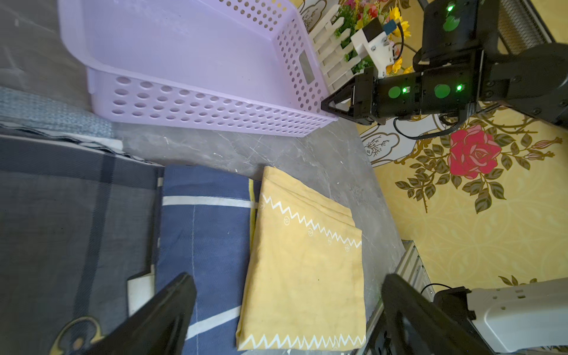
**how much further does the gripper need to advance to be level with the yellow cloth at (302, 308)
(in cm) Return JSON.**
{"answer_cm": 8.9}

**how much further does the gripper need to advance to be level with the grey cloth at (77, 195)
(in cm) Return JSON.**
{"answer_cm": 5.9}

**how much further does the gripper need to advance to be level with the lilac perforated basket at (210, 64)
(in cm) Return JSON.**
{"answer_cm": 28.1}

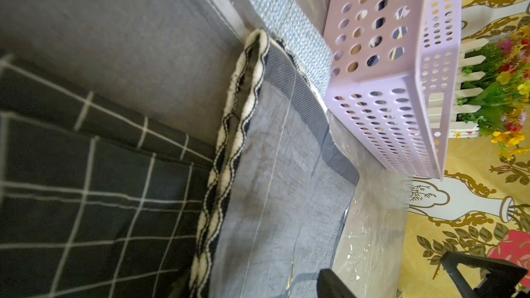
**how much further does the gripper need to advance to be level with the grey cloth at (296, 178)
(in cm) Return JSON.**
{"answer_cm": 5.9}

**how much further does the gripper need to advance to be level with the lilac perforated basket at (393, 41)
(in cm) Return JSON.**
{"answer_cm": 9.4}

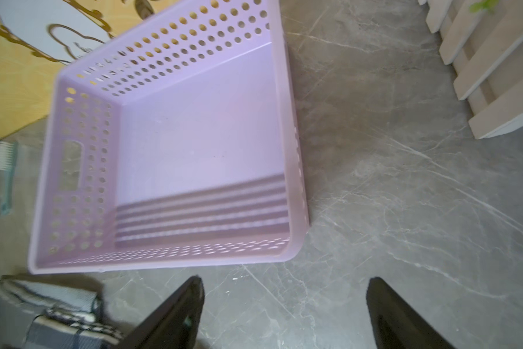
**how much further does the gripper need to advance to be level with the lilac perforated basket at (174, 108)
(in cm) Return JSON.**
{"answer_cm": 25.3}

